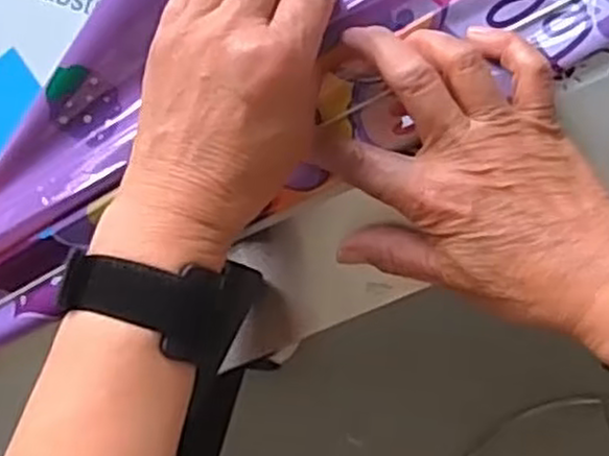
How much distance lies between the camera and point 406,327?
2.862ft

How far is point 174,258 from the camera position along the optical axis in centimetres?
30.2

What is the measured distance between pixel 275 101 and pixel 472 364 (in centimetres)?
62.3

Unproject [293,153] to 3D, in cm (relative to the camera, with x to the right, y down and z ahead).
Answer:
(-0.4, -3.2, 32.2)

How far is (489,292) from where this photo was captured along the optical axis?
32.3cm

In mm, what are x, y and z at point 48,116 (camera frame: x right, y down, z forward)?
(-128, -58, 393)

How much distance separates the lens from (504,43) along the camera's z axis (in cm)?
33.4

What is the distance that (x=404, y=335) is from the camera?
0.872 metres

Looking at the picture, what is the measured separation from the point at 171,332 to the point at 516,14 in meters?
0.208

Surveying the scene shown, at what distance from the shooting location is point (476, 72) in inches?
12.75

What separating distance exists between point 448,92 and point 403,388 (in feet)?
1.982

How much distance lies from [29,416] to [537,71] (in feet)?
0.803

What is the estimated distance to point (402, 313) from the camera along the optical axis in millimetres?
871

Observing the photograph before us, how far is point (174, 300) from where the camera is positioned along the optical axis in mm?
300

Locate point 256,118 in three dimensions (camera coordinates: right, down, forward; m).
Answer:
(-0.018, -0.044, 0.301)

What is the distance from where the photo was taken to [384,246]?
1.168 ft

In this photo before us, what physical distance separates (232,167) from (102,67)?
119 millimetres
